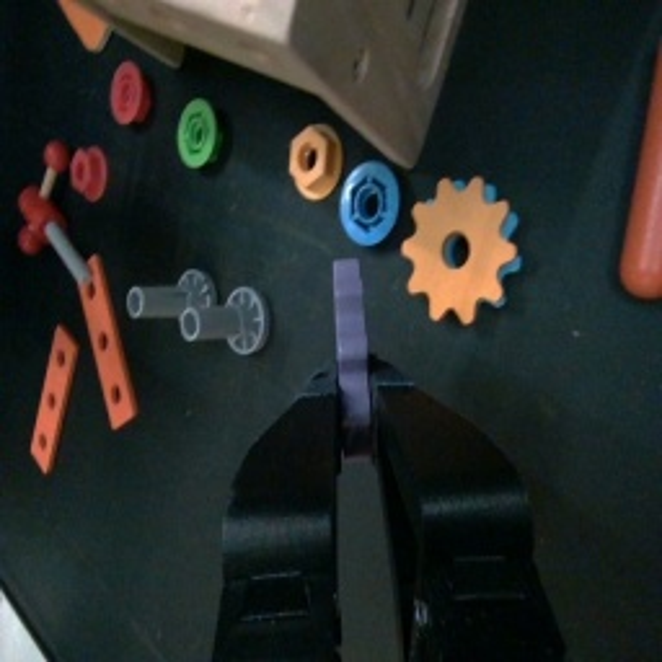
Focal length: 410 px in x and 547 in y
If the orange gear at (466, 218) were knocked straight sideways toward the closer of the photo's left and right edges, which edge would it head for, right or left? right
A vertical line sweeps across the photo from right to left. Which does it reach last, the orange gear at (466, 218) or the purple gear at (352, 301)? the purple gear
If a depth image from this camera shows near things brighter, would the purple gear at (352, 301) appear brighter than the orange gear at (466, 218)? yes
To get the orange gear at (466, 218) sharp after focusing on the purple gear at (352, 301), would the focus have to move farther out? yes
